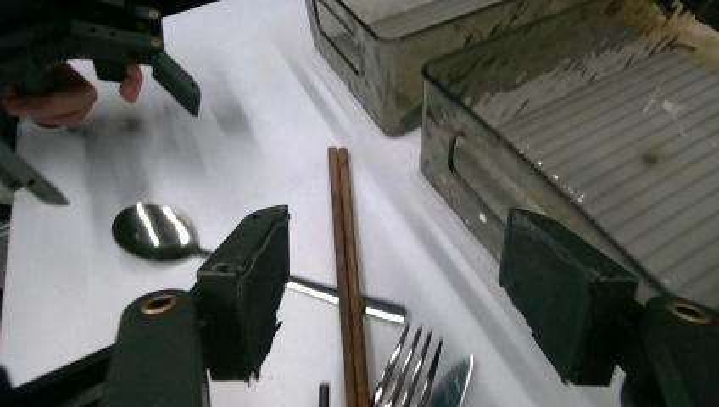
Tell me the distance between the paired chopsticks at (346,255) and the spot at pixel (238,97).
18.8 centimetres
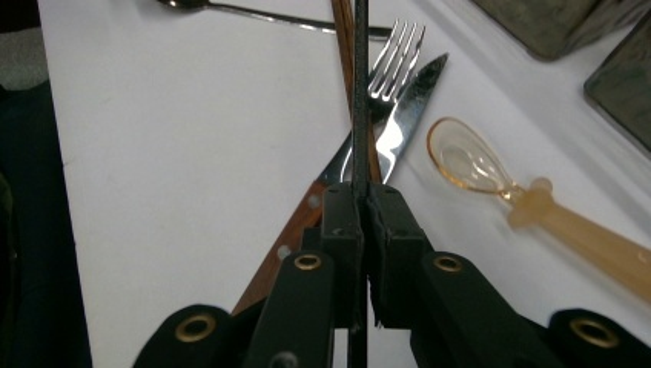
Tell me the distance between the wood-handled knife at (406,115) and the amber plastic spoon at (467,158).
3.7 centimetres
